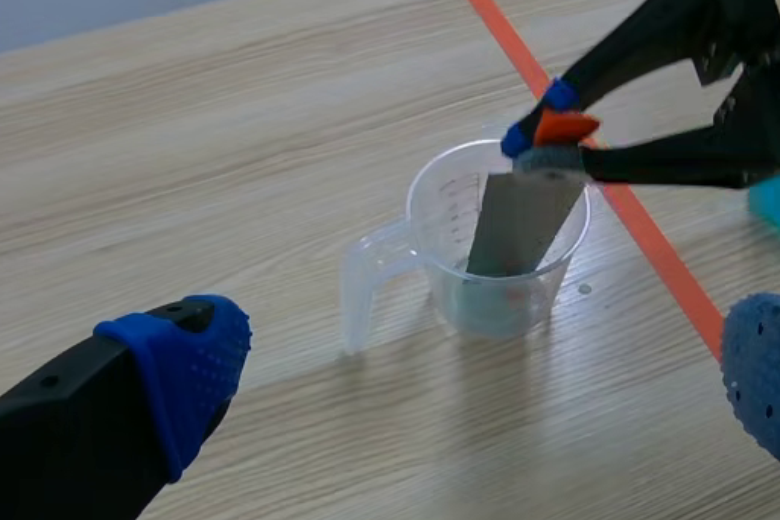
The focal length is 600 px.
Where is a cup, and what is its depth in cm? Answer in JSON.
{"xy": [438, 201], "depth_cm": 34.4}
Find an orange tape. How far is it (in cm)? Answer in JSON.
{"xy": [654, 245], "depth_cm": 39.3}
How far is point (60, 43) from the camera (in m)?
0.523
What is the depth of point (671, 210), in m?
0.409
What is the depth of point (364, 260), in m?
0.313
